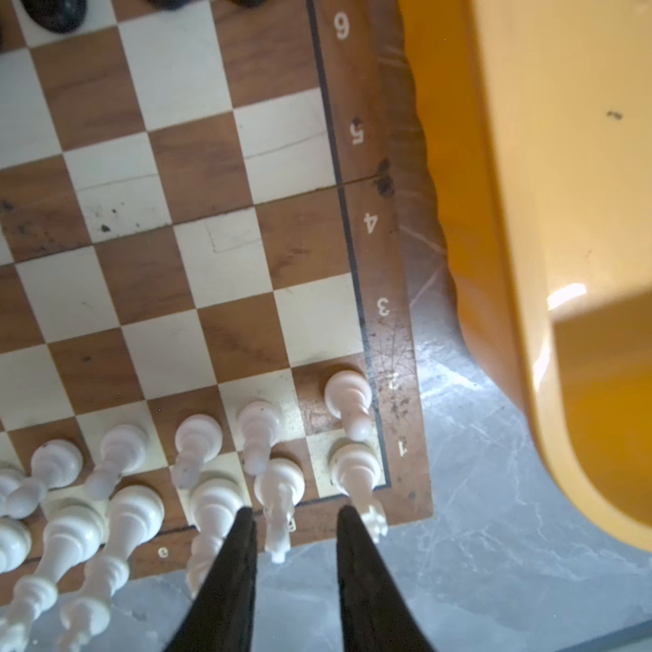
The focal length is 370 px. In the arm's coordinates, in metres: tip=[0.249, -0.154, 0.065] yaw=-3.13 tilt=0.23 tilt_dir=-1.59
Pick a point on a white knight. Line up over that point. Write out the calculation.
White knight: at (280, 486)
Where the gripper would land: (294, 445)
Offset right in the picture ≈ -0.005 m
Offset up in the picture ≈ -0.009 m
Picture right, in the arm's axes = (cos(yaw), sin(yaw)) = (cos(-3.13), sin(-3.13)) = (-1.000, -0.012)
Picture up, in the arm's axes = (-sin(yaw), cos(yaw)) = (0.012, -1.000)
Move = offset right · picture right + offset up · picture up = -0.005 · (-1.000, -0.012) + (-0.009) · (0.012, -1.000) = (0.005, 0.009) m
Target = tip + move = (0.249, -0.154) + (0.005, 0.009) = (0.254, -0.145) m
Length of the move = √(0.005² + 0.009²) = 0.010 m
Already lined up (within 0.02 m)? 0.010 < 0.02, so yes
